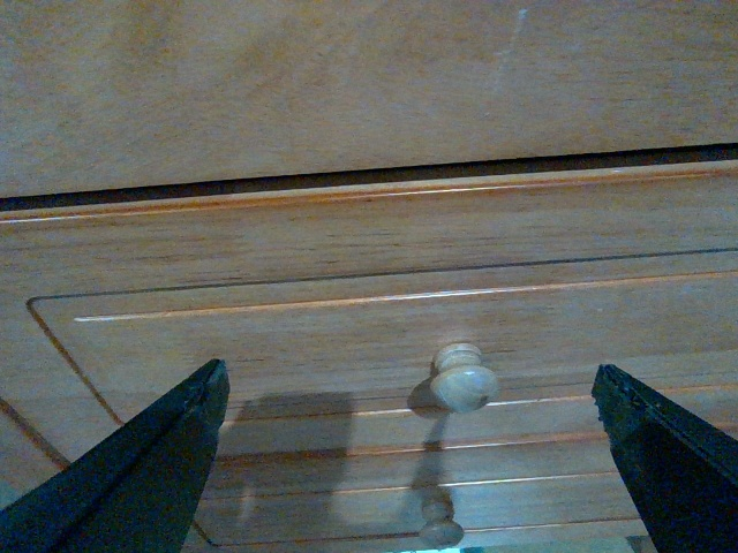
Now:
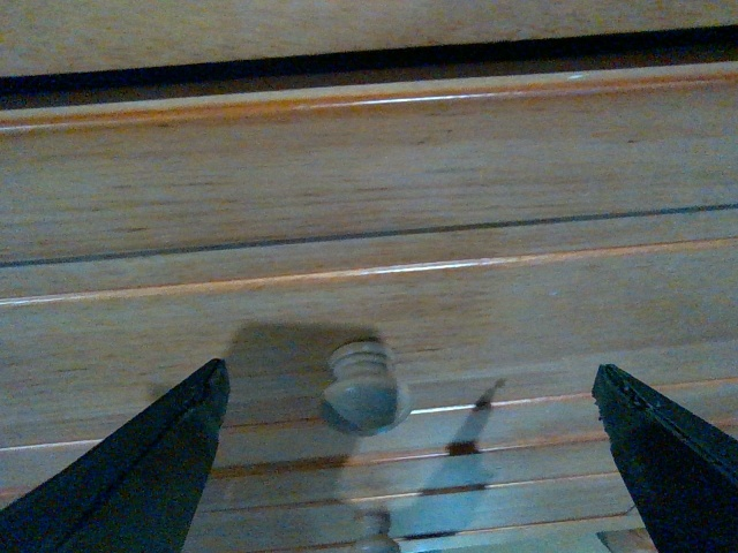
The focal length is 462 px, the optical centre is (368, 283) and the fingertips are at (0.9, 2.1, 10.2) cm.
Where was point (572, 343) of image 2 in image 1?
[612, 349]
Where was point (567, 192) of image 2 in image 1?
[611, 241]
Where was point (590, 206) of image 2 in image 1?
[627, 249]
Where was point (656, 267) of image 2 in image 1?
[673, 292]
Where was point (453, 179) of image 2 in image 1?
[538, 232]
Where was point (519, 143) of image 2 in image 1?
[581, 210]
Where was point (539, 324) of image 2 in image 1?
[588, 333]
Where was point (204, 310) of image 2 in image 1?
[358, 317]
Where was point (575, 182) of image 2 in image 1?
[617, 234]
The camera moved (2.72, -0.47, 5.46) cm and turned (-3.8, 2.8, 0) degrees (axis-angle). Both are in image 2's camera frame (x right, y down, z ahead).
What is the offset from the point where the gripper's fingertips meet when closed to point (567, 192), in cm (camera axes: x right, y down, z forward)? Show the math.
In image 1: (611, 241)
Lens distortion: small
Corrected for the turn = (611, 241) rotated by (3.8, -2.8, 0) degrees = (585, 211)
Parallax in y = 211 − 192 = 19 px
Pixels from centre = 211 − 283 = -72 px
Depth = (focal length × move down − pixels from centre × move ahead) ÷ parallax = (462 × (-0.47) − (-72) × 5.46) ÷ 19 = (-217.14 − (-393.12)) ÷ 19 = 175.98 ÷ 19 = 9.3 cm
Right of the camera = (x − centre x) × depth ÷ focal length = (567 − 368) × 9.3 ÷ 462 = 4.0 cm
Down from the camera = (y − centre y) × depth ÷ focal length = (192 − 283) × 9.3 ÷ 462 = -1.8 cm
Offset = (right, down, depth) − fingertips = (4.0, -1.8, 9.3) − (0.9, 2.1, 10.2) = (3.1, -3.9, -0.9) cm
Is that point where the fingertips would close? no
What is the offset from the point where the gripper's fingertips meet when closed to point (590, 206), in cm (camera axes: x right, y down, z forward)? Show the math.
In image 1: (627, 249)
Lens distortion: small
Corrected for the turn = (627, 249) rotated by (3.8, -2.8, 0) degrees = (600, 219)
Parallax in y = 219 − 206 = 13 px
Pixels from centre = 219 − 283 = -64 px
Depth = (focal length × move down − pixels from centre × move ahead) ÷ parallax = (462 × (-0.47) − (-64) × 5.46) ÷ 13 = (-217.14 − (-349.44)) ÷ 13 = 132.3 ÷ 13 = 10.2 cm
Right of the camera = (x − centre x) × depth ÷ focal length = (590 − 368) × 10.2 ÷ 462 = 4.9 cm
Down from the camera = (y − centre y) × depth ÷ focal length = (206 − 283) × 10.2 ÷ 462 = -1.7 cm
Offset = (right, down, depth) − fingertips = (4.9, -1.7, 10.2) − (0.9, 2.1, 10.2) = (4.0, -3.8, 0.0) cm
Is that point where the fingertips would close? no
